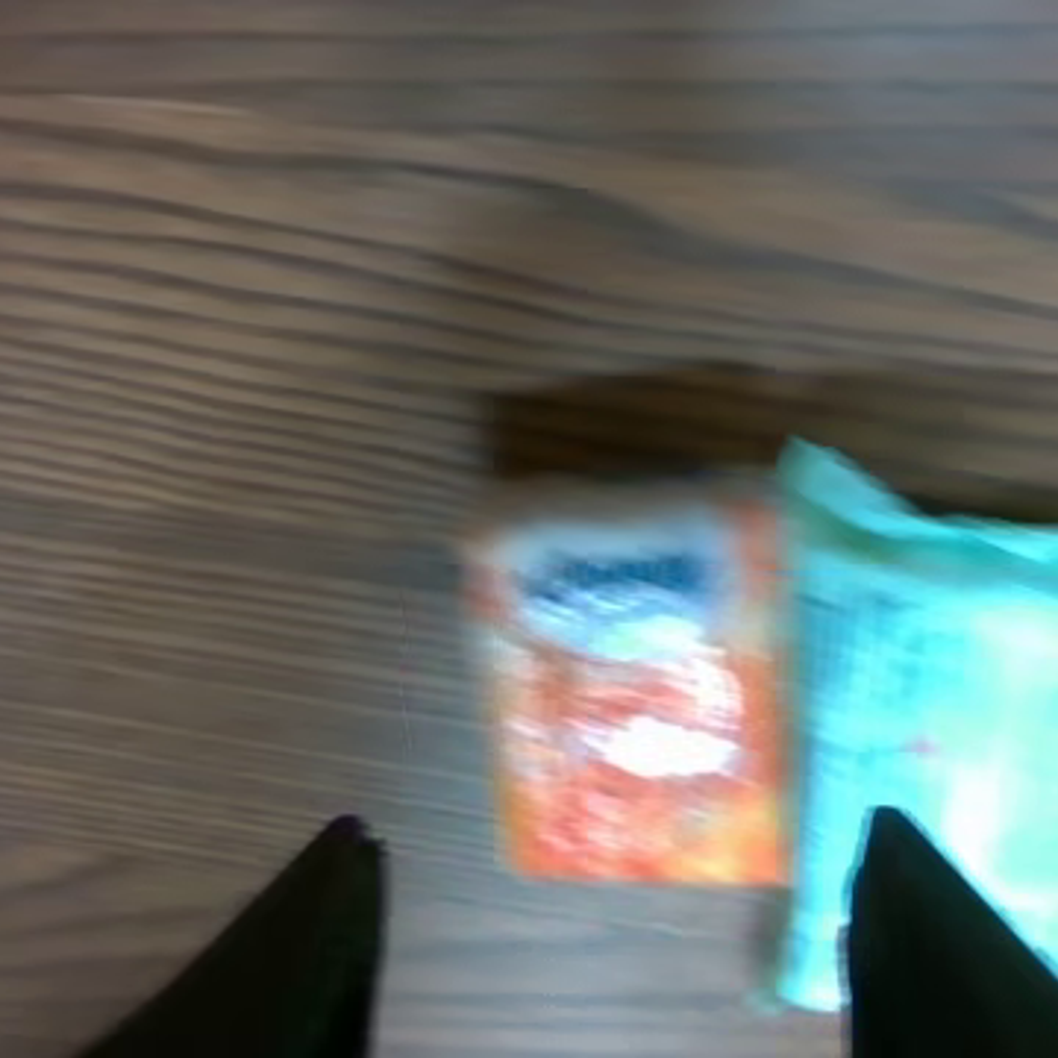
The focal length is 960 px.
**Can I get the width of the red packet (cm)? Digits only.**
4.9

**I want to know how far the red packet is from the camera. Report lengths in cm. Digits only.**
15.1

